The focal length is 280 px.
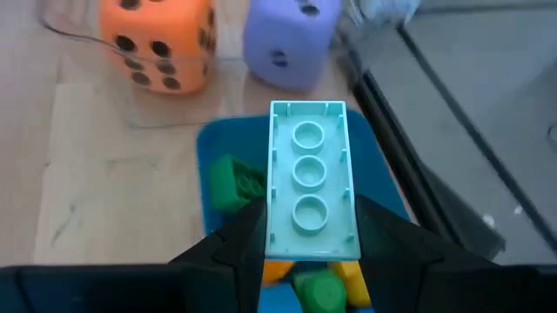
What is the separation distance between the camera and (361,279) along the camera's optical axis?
18.5 centimetres

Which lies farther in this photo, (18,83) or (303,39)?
(18,83)

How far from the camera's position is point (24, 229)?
20.7 centimetres

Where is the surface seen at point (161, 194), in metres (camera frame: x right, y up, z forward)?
(-0.098, -0.029, 0.233)

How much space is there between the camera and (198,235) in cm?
22.0

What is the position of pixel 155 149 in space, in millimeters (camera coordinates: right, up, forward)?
(-111, 8, 252)

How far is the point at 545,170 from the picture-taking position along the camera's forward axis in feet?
3.570

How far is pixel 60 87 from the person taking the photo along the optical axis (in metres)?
0.273

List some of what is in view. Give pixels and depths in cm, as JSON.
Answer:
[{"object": "orange die", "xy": [157, 39], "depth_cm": 22.2}, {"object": "pale mint brick", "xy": [308, 178], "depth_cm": 10.7}]

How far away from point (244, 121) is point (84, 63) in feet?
0.694

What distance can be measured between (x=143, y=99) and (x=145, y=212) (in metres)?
0.116

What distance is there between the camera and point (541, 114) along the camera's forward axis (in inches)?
48.88

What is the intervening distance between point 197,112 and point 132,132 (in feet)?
0.199

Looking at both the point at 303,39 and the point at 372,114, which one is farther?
the point at 372,114

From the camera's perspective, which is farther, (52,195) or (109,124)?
(109,124)

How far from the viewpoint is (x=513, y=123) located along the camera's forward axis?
3.919ft

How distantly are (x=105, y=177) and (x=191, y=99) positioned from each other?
10.6cm

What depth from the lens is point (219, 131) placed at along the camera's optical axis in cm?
19.8
